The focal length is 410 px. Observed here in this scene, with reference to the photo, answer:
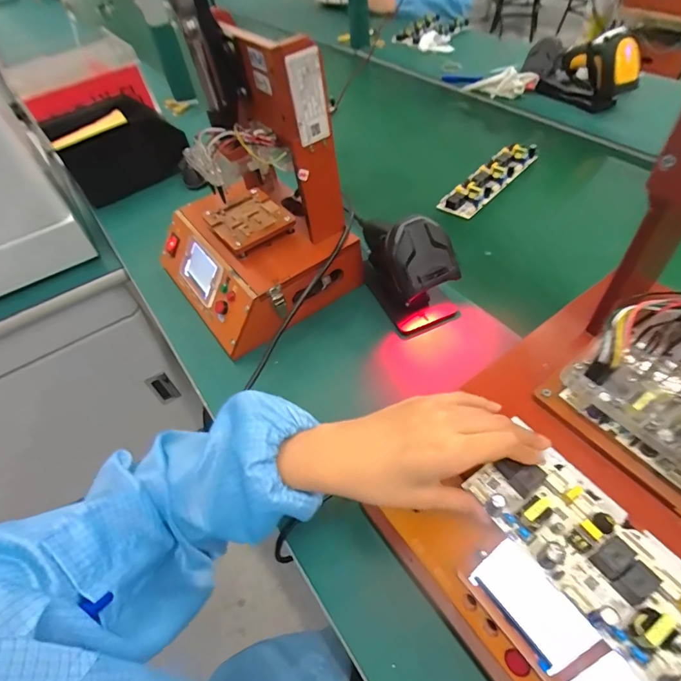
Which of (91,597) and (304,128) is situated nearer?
(91,597)

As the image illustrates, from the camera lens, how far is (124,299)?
2.746ft

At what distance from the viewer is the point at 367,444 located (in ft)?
0.922

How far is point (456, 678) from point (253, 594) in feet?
2.419

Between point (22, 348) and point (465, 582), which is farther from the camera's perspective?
point (22, 348)

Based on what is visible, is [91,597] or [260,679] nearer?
[91,597]

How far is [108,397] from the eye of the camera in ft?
3.115

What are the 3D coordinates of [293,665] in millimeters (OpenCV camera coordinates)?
(-51, 360, 442)

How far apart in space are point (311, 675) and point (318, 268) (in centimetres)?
45.8

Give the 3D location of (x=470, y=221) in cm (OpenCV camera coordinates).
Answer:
(21.0, -19.1, 66.3)

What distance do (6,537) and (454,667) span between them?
432 millimetres

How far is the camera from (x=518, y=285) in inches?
24.98

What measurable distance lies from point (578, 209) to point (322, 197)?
55.5 cm

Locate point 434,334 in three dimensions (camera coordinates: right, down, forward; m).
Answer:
(0.118, -0.007, 0.510)

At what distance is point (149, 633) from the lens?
0.283 meters

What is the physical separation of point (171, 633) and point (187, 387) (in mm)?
830

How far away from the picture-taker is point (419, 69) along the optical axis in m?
1.039

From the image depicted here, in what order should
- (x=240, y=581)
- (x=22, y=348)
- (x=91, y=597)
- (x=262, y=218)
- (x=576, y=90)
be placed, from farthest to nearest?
(x=240, y=581), (x=576, y=90), (x=22, y=348), (x=262, y=218), (x=91, y=597)

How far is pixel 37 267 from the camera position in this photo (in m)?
0.739

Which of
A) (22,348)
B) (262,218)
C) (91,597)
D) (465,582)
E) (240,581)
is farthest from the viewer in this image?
(240,581)

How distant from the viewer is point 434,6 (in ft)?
4.601

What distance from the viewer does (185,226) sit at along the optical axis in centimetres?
60.5

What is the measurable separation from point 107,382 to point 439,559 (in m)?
0.861
